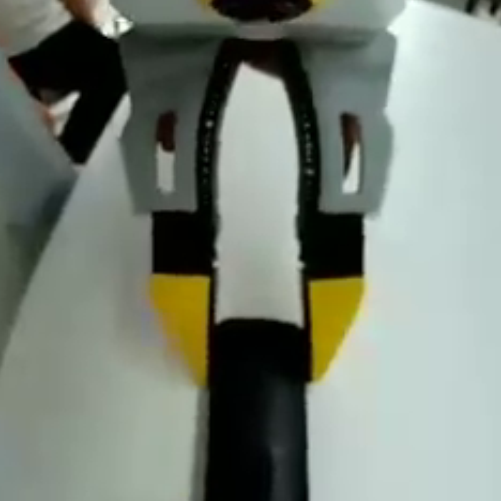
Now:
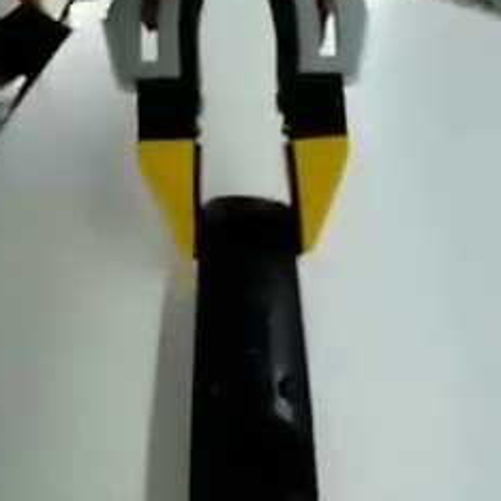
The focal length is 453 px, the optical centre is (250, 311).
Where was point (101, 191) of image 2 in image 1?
hidden
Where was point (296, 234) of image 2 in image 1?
moved
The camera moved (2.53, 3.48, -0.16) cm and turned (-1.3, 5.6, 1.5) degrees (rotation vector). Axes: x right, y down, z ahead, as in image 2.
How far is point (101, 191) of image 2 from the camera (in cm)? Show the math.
Same point in image 1: hidden, so can't triangulate
Depth ≈ 21.4 cm
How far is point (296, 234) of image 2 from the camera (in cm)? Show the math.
Same point in image 1: it moved, so can't triangulate
Depth ≈ 17.4 cm
